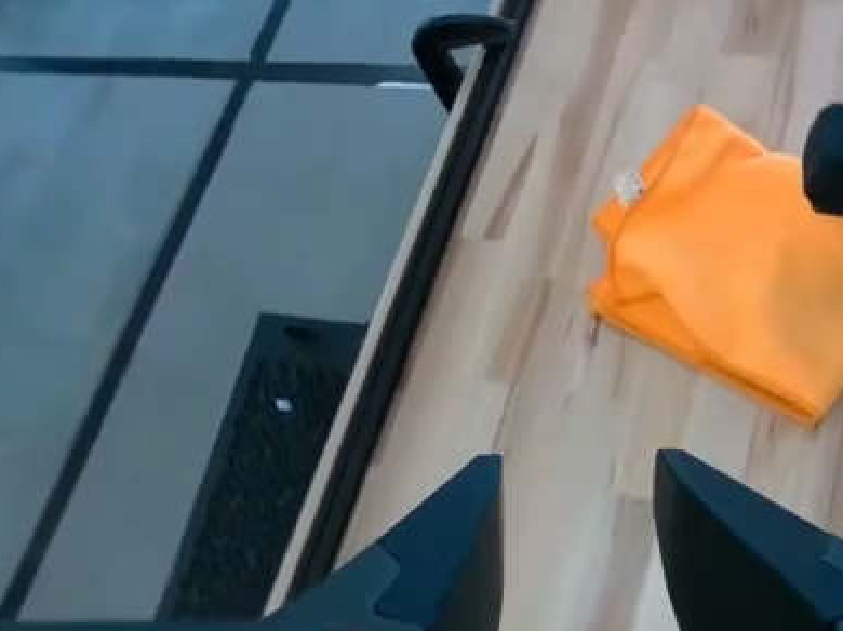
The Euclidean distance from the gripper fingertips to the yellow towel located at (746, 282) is 406 millimeters.
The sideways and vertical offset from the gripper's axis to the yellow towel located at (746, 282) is 150 millimeters to the right and 56 millimeters down.
